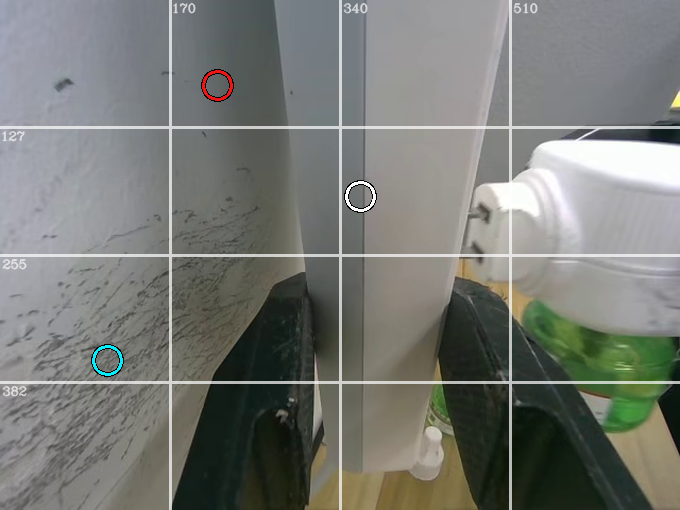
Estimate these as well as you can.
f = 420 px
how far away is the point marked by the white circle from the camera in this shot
2.6 inches
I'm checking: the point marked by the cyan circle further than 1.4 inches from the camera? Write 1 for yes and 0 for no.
1
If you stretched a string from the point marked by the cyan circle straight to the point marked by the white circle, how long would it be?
2.1 inches
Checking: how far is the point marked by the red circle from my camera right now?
3.1 inches
